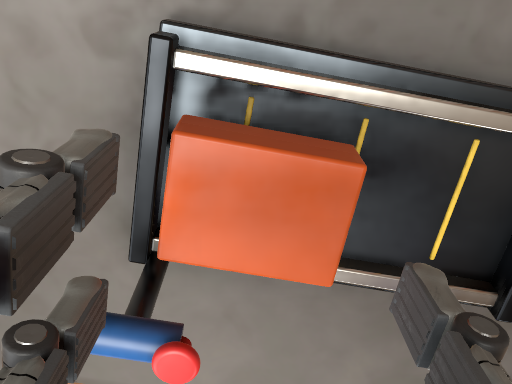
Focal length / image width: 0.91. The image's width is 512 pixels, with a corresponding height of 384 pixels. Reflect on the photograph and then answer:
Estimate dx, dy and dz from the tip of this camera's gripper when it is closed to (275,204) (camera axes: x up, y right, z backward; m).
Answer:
(0.024, 0.008, -0.043)

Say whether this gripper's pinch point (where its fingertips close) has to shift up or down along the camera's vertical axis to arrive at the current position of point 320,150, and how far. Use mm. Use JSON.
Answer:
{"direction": "up", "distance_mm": 46}

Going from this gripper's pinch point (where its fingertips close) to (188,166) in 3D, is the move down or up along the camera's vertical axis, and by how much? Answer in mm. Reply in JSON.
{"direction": "up", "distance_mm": 39}

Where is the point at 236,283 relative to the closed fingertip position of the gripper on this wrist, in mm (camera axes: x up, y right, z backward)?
(-30, -13, -146)

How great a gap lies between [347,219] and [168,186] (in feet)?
0.249

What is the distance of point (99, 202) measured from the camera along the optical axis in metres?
0.135

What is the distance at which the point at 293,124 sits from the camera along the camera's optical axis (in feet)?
0.796

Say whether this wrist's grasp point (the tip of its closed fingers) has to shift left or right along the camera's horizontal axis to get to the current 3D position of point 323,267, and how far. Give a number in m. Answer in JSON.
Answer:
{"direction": "right", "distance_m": 0.029}

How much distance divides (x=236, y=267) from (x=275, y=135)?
0.199 ft

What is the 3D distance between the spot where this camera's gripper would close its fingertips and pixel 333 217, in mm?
58

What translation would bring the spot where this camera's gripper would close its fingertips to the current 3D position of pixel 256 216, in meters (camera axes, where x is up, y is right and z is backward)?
(0.018, 0.000, -0.045)

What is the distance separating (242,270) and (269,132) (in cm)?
6.2

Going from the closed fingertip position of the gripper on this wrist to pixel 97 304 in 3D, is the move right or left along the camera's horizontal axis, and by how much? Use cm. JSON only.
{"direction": "left", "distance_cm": 5.3}

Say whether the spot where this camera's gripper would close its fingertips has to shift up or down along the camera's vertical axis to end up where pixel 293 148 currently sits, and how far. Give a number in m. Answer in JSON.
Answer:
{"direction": "up", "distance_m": 0.046}

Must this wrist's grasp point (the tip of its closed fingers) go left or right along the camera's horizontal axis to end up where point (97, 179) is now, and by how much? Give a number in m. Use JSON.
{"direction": "left", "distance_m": 0.044}

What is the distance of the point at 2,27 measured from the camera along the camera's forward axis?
0.781 ft

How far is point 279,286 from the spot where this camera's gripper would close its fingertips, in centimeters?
15.1

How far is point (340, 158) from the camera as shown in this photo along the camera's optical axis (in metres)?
0.190

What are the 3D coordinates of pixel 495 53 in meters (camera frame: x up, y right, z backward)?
(0.072, 0.124, -0.242)

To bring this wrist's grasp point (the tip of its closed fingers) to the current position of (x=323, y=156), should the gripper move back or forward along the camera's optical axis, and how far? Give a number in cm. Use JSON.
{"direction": "forward", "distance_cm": 3.7}
